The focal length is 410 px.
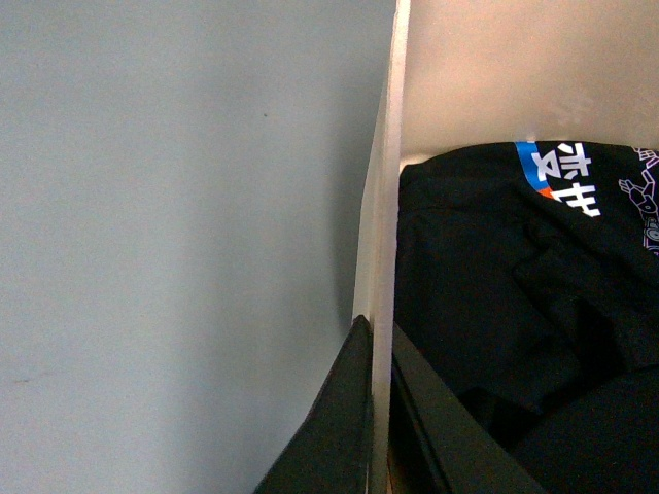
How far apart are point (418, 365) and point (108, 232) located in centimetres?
39.3

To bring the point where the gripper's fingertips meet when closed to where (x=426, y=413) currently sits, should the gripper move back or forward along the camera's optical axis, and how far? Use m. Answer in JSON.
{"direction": "back", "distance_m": 0.034}

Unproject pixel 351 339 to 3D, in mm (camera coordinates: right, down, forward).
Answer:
(5, 18, 85)

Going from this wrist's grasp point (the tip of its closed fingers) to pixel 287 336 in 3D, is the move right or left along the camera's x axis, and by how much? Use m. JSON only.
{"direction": "left", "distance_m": 0.047}

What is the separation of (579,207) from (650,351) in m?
0.103

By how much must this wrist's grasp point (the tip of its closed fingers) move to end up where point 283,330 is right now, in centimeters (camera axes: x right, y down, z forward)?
(-5.1, 5.1, 26.4)

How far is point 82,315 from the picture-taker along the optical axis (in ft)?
1.240

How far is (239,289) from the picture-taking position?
0.376 m

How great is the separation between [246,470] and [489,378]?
0.215 meters

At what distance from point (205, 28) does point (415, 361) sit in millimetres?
467

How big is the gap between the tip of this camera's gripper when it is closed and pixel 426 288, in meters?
0.185

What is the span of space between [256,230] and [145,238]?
107 mm

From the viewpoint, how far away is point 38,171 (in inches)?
16.19

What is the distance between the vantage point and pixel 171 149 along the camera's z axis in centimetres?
41.0

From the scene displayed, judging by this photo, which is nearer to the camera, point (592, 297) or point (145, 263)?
point (592, 297)

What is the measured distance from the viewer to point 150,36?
1.438 feet

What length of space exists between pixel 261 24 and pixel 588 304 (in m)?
0.403

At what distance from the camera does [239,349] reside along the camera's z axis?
0.364 m

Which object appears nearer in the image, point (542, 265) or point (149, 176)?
point (542, 265)

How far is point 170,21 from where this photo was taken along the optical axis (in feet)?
1.446

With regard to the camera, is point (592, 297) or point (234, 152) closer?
point (592, 297)

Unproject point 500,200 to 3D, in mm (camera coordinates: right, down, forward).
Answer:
(124, -38, 296)

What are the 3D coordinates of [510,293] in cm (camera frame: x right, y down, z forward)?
(12.5, 2.8, 28.3)

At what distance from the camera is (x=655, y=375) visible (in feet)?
0.829

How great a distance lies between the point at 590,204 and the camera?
0.290 meters
